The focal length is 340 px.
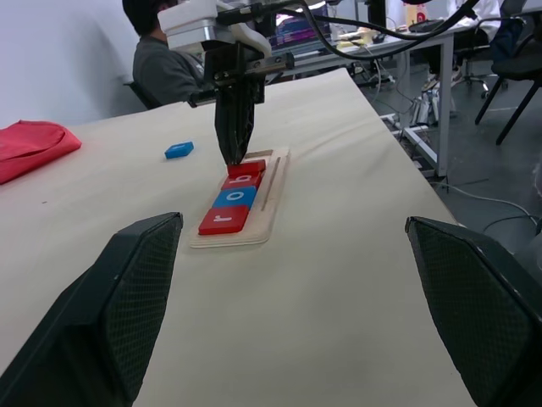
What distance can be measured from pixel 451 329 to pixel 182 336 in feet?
0.299

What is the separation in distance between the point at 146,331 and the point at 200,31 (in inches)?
8.11

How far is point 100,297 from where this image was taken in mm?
59

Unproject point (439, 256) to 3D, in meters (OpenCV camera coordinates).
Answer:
(0.042, 0.013, 0.084)

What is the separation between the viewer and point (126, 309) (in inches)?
2.48

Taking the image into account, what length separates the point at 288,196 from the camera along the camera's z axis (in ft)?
0.841

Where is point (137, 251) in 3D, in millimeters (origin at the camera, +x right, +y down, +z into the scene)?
(-28, 10, 69)

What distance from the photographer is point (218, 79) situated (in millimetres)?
255

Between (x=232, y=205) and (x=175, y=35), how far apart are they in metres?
0.123

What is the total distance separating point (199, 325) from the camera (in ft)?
0.424

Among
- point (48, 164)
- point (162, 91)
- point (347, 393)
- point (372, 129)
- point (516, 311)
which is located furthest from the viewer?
point (162, 91)

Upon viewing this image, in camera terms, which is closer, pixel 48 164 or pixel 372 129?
pixel 372 129

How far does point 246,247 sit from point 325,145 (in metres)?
0.158

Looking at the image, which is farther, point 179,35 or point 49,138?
point 49,138

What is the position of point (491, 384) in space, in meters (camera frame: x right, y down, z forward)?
(0.043, 0.035, 0.064)

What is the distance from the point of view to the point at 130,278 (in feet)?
0.212

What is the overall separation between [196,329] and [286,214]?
122 millimetres

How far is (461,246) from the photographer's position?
7.5cm

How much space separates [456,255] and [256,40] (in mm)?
235

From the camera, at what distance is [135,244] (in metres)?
0.071

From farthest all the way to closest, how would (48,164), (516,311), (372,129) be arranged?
(48,164) → (372,129) → (516,311)

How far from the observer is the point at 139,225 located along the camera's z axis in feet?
0.275
